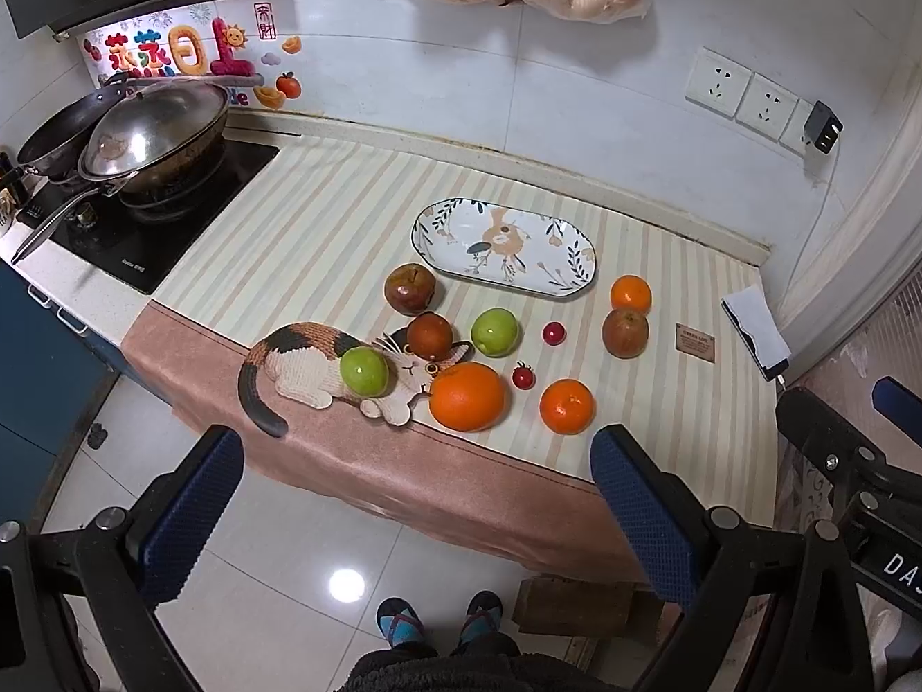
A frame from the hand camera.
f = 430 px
Query: How big is the plate at [467, 237] along its longest side?
1: 28 cm
2: 15 cm
3: 4 cm
4: 8 cm
Result: 1: 28 cm
Query: What would you say the width of the orange at [467, 394] is?
1: 8 cm
2: 18 cm
Result: 1: 8 cm
Query: How wide do my fingers need to spread to hold the apple at [494, 334]?
1: 6 cm
2: 10 cm
Result: 1: 6 cm
